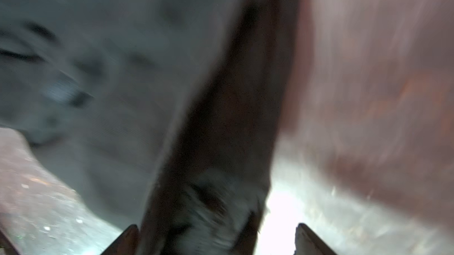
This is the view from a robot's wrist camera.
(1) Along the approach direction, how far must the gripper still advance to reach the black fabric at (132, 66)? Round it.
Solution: Still 0.08 m.
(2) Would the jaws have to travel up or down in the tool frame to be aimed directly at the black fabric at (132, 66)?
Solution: You'd move up.
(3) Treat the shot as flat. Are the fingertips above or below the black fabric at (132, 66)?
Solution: In the shot, the fingertips are below the black fabric at (132, 66).
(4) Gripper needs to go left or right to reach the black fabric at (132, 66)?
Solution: Left for the black fabric at (132, 66).
